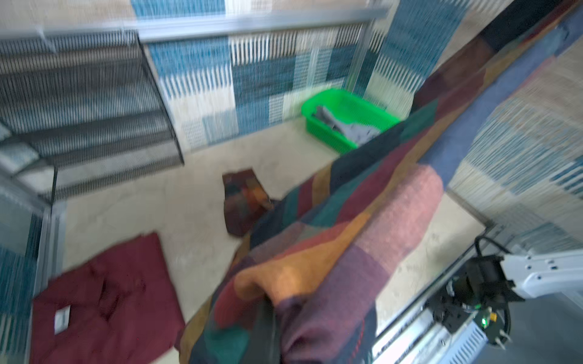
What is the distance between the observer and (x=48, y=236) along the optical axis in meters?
0.568

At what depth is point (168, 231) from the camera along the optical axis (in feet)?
1.857

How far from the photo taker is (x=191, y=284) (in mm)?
491

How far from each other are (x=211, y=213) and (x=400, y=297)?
0.545m

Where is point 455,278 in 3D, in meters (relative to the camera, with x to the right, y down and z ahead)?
(0.438, 0.240, 0.508)

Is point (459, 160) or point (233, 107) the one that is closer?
point (459, 160)

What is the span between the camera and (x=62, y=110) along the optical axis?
49.9 centimetres

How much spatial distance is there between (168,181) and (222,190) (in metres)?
0.179

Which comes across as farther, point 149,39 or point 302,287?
point 149,39

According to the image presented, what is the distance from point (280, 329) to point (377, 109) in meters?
0.915

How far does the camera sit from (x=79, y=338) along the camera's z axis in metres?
0.397

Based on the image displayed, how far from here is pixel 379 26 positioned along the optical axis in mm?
777

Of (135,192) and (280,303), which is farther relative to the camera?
(135,192)

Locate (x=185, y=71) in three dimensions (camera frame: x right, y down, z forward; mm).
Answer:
(-277, -289, 603)

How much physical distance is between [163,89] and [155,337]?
585mm

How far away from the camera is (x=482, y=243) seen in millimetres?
606

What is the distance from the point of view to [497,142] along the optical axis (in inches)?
23.30
